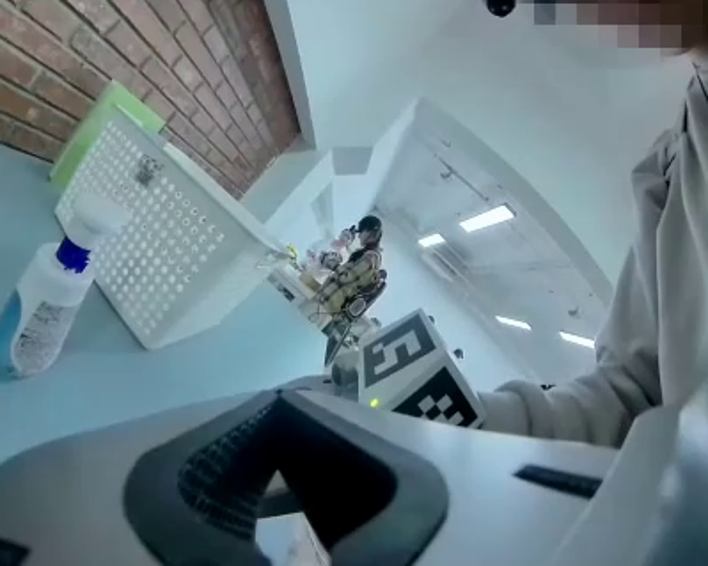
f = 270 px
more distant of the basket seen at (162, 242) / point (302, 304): point (302, 304)
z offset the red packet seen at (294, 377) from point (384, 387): red packet not found
